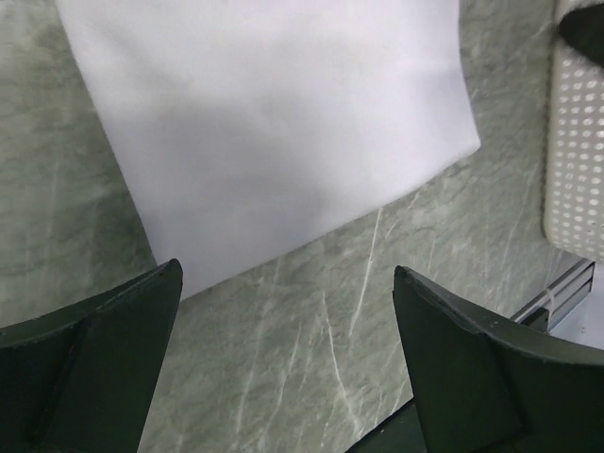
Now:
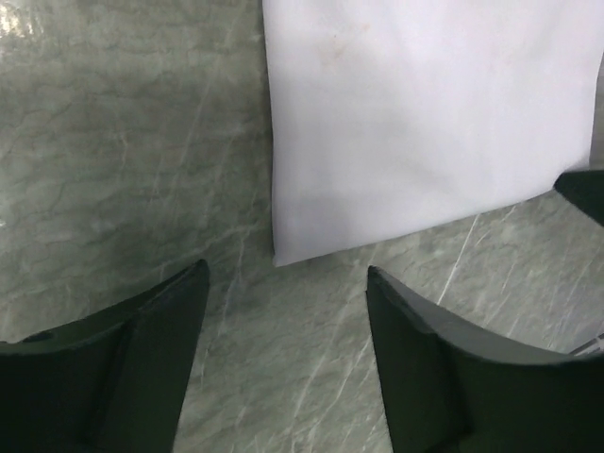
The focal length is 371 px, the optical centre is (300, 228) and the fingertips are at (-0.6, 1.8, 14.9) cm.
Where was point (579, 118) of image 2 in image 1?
[456, 102]
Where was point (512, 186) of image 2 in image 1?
[398, 180]
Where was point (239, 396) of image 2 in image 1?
[172, 427]
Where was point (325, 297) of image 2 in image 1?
[236, 319]
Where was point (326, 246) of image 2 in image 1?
[222, 273]
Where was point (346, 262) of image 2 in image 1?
[250, 283]
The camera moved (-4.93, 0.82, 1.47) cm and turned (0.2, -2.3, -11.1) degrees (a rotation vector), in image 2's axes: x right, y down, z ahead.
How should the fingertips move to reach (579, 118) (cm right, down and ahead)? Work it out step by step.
Same point in image 1: (456, 102)
Lens distortion: small
Without the rotation = (456, 102) rotated by (-0.2, 2.3, 11.1) degrees = (495, 135)
Parallax in x = 495 - 579 = -84 px
Pixels from centre = 495 - 300 = 195 px
Depth = (focal length * move right - pixels from centre * move ahead) / parallax = (371 * (-4.93) - 195 * 1.47) / (-84) = (-1829.03 - 286.65) / (-84) = -2115.68 / (-84) = 25.2 cm
Right of the camera ≈ 19.3 cm
Down from the camera ≈ -7.6 cm
Offset = (right, down, depth) - fingertips = (19.3, -7.6, 25.2) - (-0.6, 1.8, 14.9) = (19.9, -9.4, 10.3) cm
Between the fingers? no
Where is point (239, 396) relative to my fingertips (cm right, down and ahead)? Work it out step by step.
Same point in image 1: (172, 427)
Lens distortion: small
Without the rotation = (172, 427) rotated by (-0.2, 2.3, 11.1) degrees = (153, 399)
Parallax in x = 153 - 239 = -86 px
Pixels from centre = 153 - 300 = -147 px
Depth = (focal length * move right - pixels from centre * move ahead) / parallax = (371 * (-4.93) - (-147) * 1.47) / (-86) = (-1829.03 - (-216.09)) / (-86) = -1612.94 / (-86) = 18.8 cm
Right of the camera = (x - centre x) * depth / focal length = (239 - 300) * 18.8 / 371 = -3.1 cm
Down from the camera = (y - centre y) * depth / focal length = (396 - 228) * 18.8 / 371 = 8.5 cm
Offset = (right, down, depth) - fingertips = (-3.1, 8.5, 18.8) - (-0.6, 1.8, 14.9) = (-2.5, 6.7, 3.9) cm
Between the fingers? no
